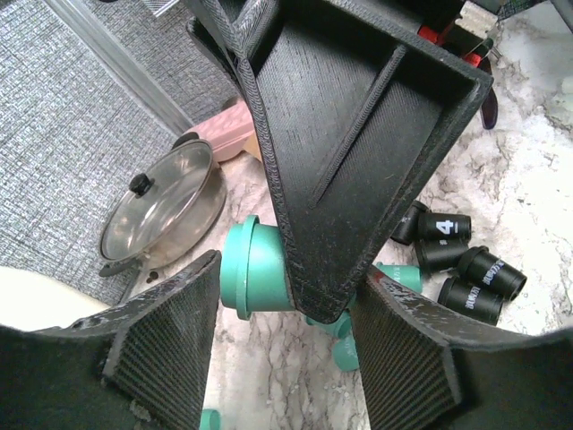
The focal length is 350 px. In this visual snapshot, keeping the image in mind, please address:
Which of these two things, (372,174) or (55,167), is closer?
(372,174)

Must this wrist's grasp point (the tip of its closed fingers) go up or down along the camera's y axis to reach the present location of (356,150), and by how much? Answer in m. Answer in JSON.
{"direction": "up", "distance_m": 0.036}

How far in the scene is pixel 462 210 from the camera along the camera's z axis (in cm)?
35.0

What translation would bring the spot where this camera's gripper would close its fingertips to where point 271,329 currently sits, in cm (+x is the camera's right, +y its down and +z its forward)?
(-1.0, 11.0, 24.9)

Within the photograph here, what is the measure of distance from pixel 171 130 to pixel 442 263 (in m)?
0.753

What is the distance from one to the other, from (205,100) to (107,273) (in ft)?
1.535

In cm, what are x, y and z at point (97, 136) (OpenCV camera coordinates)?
(-38.9, -16.4, 71.6)

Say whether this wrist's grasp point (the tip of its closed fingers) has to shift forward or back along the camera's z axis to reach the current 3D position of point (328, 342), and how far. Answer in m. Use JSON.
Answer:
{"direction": "forward", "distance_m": 0.196}

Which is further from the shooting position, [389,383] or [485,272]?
[485,272]

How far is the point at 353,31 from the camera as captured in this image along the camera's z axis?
9.0 cm

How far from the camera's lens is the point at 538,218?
0.991 feet

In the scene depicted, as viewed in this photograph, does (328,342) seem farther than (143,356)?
Yes

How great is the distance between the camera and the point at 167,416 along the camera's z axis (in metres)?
0.086

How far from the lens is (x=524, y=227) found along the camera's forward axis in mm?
304

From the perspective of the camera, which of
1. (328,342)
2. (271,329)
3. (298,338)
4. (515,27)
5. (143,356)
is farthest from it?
(515,27)

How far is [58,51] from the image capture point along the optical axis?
26.65 inches

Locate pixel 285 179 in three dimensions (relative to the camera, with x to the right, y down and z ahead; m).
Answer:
(0.000, -0.011, 0.101)

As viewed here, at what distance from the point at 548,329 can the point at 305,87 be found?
0.857ft

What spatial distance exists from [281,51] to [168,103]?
2.696ft

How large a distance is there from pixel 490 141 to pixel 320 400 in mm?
321

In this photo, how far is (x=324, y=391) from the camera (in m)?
0.310

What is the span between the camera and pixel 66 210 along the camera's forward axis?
2.110 feet

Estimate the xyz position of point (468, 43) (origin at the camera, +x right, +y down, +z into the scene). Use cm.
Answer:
(4.9, -4.6, 9.3)

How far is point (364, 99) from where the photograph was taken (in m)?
0.094

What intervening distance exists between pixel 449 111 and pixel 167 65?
80.0 centimetres

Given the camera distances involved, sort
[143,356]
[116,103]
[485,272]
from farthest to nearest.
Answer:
[116,103] > [485,272] > [143,356]

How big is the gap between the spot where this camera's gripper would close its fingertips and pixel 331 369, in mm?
217
